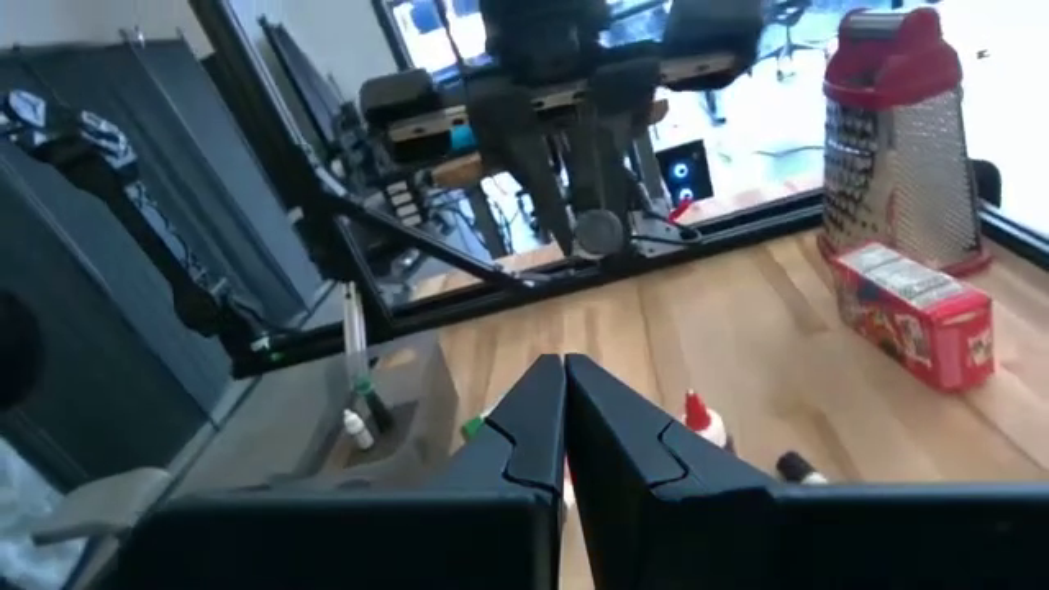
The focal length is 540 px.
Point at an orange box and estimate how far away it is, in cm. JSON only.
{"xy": [908, 305], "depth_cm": 38.5}
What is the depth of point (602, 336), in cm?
61.7
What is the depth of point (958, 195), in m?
0.471
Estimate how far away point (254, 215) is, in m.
3.360
